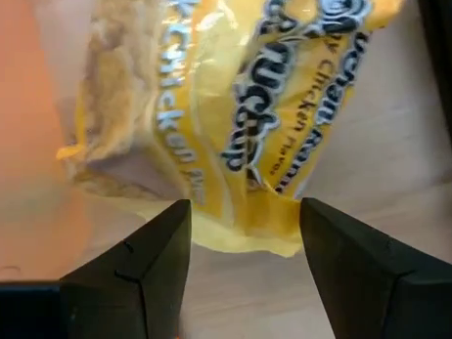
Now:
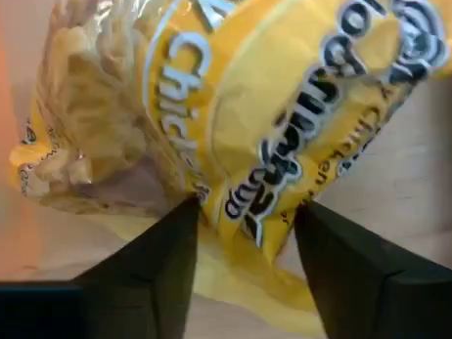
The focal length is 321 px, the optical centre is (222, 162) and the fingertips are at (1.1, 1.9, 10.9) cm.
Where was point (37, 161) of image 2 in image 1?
[74, 154]
